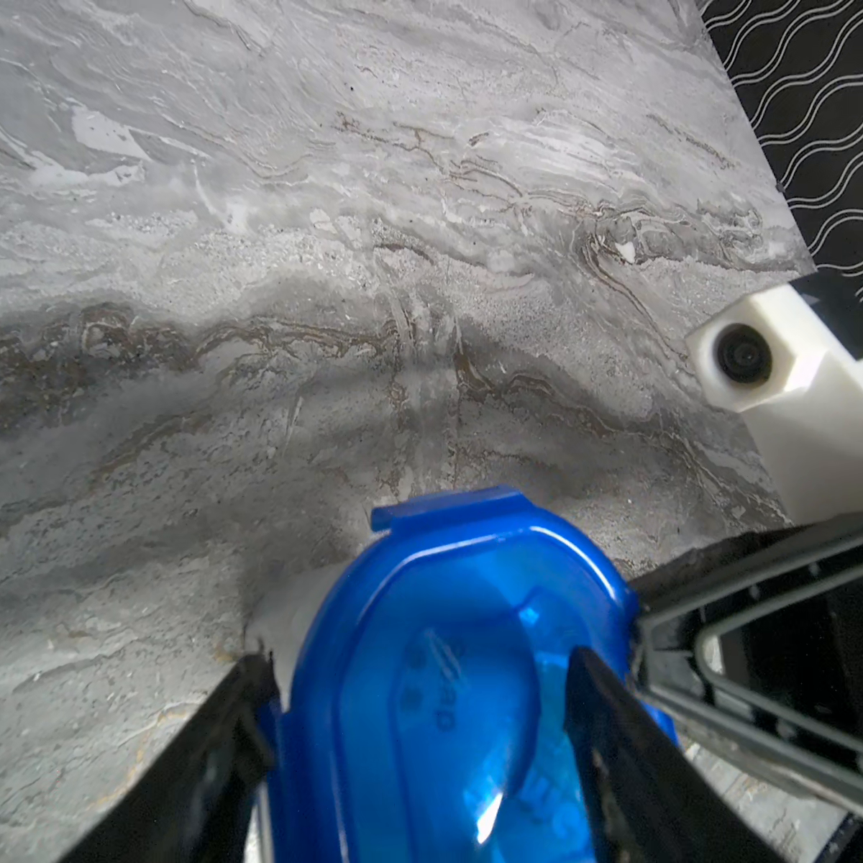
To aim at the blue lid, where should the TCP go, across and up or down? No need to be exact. right 0.00m, down 0.01m
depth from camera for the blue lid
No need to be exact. 0.10m
